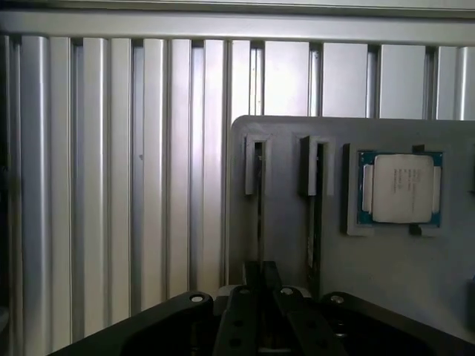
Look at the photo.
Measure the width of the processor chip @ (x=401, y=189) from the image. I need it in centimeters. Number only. 5.0
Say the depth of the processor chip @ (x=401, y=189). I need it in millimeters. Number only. 178
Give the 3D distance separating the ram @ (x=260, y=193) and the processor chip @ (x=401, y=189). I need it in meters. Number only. 0.086
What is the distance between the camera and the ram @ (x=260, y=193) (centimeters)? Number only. 18.4
